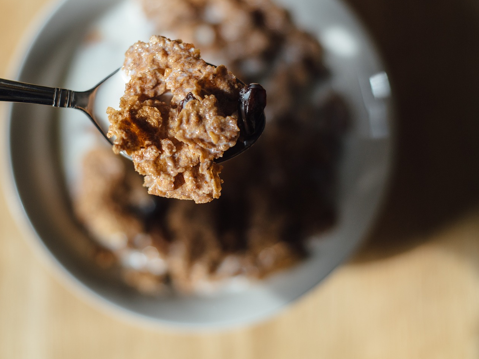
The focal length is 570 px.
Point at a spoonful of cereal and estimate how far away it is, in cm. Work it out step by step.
Location: (182, 118)
Edges: (149, 40), (217, 197)
Size in pixels = √((217 − 149)² + (197 − 40)²) = 171 px
Actual size ≈ 4.9 cm
Distance = focal length × actual size ÷ size in pixels = 570 × 4.9 ÷ 171 = 16.3 cm
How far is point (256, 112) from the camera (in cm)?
16.5
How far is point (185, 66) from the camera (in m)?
0.166
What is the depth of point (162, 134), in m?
0.167
